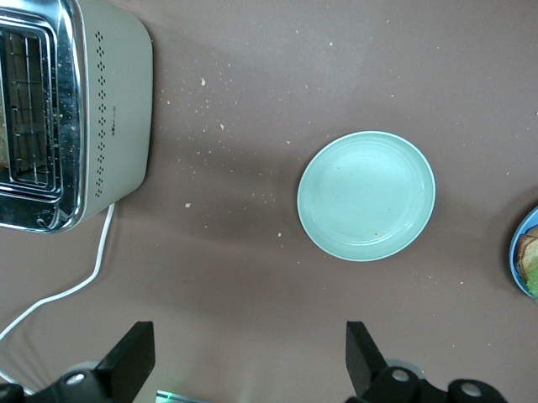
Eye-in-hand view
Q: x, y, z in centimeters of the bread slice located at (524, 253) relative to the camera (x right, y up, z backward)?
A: (38.2, -7.4, -48.8)
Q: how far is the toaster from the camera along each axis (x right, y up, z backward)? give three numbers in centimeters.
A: (-17.0, 12.9, -28.3)
